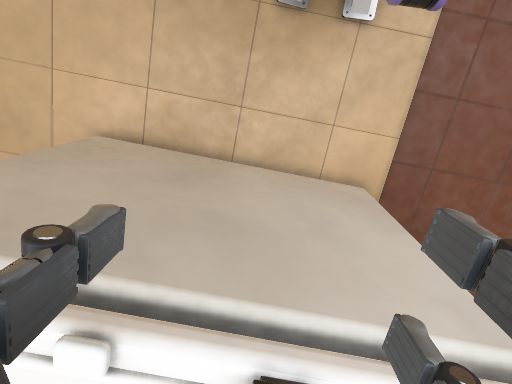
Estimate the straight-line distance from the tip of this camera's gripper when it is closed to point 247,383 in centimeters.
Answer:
24.1

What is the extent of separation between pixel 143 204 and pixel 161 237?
139mm

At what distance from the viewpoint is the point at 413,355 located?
130mm

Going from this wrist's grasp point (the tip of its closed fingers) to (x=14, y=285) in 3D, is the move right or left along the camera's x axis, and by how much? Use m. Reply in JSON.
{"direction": "left", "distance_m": 0.067}

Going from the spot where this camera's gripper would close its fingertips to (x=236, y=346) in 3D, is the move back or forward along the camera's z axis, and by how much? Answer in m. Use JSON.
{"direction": "forward", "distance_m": 0.188}

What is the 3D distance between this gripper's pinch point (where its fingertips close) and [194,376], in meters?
0.244

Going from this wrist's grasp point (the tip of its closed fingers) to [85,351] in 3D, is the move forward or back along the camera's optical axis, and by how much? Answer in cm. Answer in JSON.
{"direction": "forward", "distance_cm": 14.8}

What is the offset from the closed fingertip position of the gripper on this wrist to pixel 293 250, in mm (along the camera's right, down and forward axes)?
(61, 75, 422)

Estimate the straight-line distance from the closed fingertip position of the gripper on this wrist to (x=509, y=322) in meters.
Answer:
0.086

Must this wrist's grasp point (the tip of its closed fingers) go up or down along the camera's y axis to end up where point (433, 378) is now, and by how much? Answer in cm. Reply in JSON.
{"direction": "down", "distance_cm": 4.4}

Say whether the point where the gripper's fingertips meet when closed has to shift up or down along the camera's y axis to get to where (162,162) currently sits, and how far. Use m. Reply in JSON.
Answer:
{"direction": "up", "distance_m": 0.115}

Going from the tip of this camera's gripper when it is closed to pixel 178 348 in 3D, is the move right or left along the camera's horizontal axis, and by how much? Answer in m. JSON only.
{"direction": "left", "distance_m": 0.083}

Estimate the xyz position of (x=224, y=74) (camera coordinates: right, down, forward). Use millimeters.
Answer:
(-104, -387, 1056)

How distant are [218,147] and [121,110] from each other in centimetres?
35.3

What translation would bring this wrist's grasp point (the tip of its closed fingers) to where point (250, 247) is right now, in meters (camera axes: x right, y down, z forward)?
(-0.015, 0.066, 0.401)

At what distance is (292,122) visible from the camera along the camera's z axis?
109.5 centimetres

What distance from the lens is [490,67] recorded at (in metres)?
1.019

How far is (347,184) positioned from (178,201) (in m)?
0.685

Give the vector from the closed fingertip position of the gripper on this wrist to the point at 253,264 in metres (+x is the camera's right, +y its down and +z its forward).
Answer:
(-0.009, 0.083, 0.350)

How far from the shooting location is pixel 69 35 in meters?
1.035
